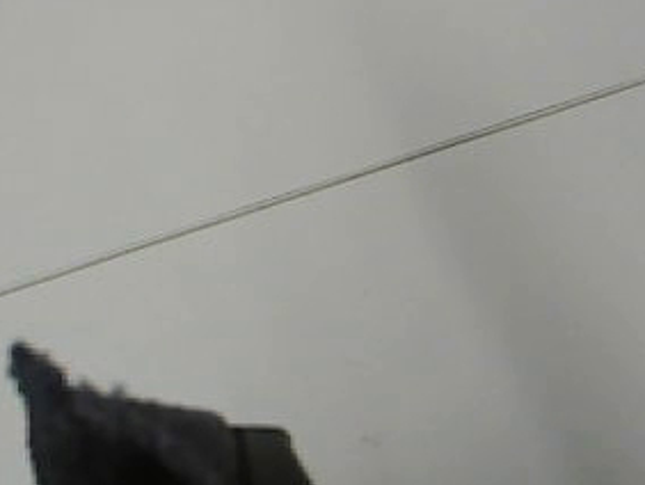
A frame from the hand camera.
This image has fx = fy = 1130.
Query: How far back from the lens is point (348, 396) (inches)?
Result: 19.1 in
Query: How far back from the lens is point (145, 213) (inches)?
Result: 21.3 in
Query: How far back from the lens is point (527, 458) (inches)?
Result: 18.3 in
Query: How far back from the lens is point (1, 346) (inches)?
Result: 20.2 in
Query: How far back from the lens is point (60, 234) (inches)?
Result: 21.2 in
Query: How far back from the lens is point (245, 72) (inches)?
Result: 22.7 in
